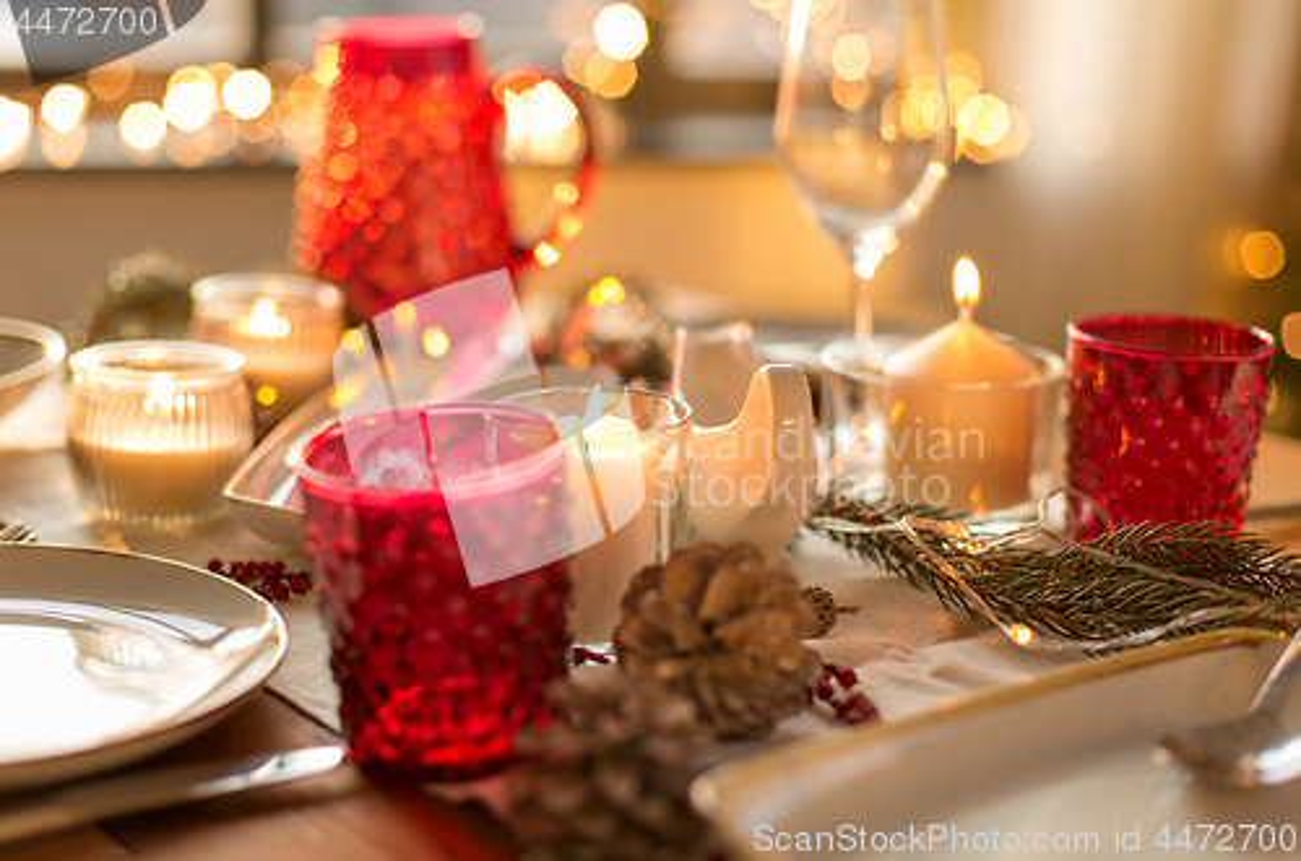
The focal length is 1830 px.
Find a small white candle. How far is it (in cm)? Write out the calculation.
Pixel: (961, 414)
Opposite edges: (958, 511), (964, 258)
Apparent span = sqrt((964 - 958)**2 + (511 - 258)**2) = 253 px
True span ~ 10.6 cm
Distance from the camera = focal length * true span / apparent span = 1830 * 10.6 / 253 = 76.7 cm
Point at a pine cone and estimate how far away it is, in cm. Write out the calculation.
Pixel: (722, 635)
Opposite edges: (638, 576), (807, 698)
Apparent span = sqrt((807 - 638)**2 + (698 - 576)**2) = 208 px
True span ~ 6.5 cm
Distance from the camera = focal length * true span / apparent span = 1830 * 6.5 / 208 = 57.2 cm
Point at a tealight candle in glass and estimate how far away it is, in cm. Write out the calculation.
Pixel: (157, 430)
Opposite edges: (136, 524), (178, 342)
Apparent span = sqrt((178 - 136)**2 + (524 - 342)**2) = 187 px
True span ~ 7.7 cm
Distance from the camera = focal length * true span / apparent span = 1830 * 7.7 / 187 = 75.4 cm
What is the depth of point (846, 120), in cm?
88.1
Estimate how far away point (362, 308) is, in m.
0.93
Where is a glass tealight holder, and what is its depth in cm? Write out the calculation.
Pixel: (943, 435)
Opposite edges: (823, 425), (1060, 448)
Apparent span = sqrt((1060 - 823)**2 + (448 - 425)**2) = 238 px
True span ~ 10.1 cm
Distance from the camera = focal length * true span / apparent span = 1830 * 10.1 / 238 = 77.7 cm
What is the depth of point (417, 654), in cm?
55.6
